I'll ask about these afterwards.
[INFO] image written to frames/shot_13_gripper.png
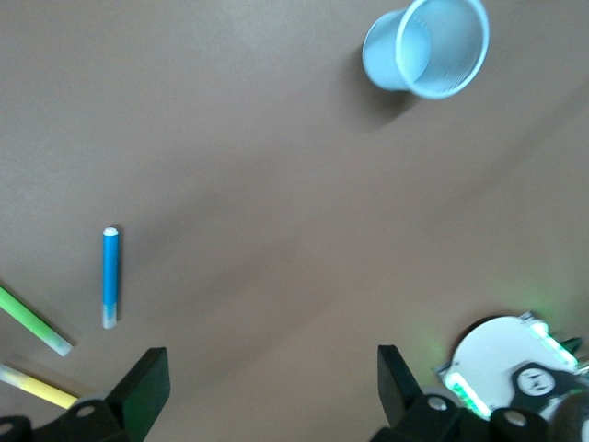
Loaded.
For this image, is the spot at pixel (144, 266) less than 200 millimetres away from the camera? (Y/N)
N
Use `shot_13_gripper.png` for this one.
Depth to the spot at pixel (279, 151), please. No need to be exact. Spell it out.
Four hundred seventeen millimetres
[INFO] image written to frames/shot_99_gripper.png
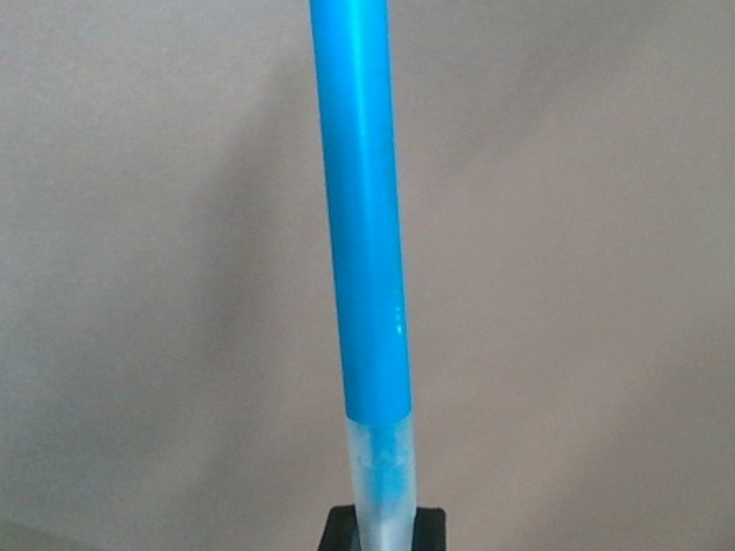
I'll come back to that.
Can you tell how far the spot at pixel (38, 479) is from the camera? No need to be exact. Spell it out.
Two hundred ninety-two millimetres
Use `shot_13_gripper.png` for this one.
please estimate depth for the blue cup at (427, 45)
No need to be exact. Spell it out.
Three hundred ninety-five millimetres
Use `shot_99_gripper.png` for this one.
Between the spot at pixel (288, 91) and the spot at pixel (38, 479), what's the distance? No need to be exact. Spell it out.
Two hundred three millimetres
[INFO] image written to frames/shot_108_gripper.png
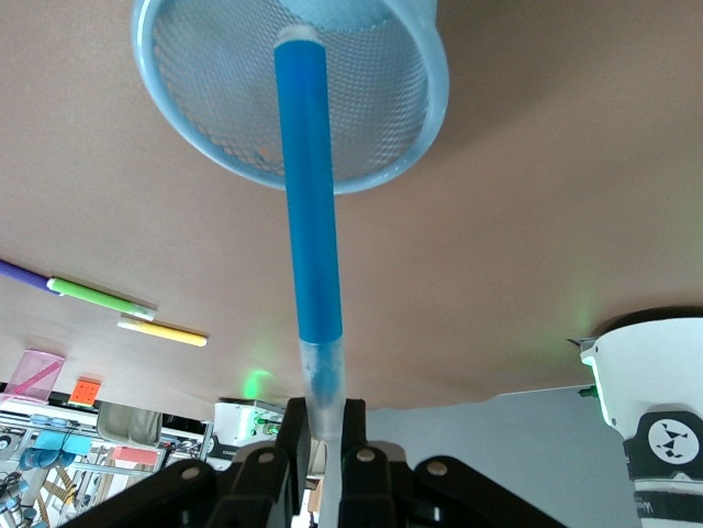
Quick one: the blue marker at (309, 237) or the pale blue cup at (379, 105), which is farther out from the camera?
The pale blue cup
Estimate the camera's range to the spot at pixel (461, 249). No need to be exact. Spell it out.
Three hundred sixty-three millimetres
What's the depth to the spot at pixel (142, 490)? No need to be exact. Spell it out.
One hundred two millimetres
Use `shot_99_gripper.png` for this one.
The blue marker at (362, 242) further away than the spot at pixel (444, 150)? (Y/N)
N
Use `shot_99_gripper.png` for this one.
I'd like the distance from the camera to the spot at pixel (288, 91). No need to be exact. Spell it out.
Two hundred sixty-two millimetres
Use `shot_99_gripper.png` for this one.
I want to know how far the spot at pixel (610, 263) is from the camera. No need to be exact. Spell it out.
Three hundred thirty-four millimetres
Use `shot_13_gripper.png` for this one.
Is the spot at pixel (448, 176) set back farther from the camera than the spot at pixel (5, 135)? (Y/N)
Y
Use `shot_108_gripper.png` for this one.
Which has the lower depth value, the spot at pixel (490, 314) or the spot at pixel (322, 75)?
The spot at pixel (322, 75)
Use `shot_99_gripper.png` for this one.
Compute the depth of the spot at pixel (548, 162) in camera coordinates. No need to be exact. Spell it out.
Three hundred three millimetres
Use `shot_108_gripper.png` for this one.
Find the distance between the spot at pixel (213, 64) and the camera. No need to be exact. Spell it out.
One hundred fifty millimetres
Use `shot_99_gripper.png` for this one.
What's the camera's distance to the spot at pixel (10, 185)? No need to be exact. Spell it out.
Two hundred forty-nine millimetres
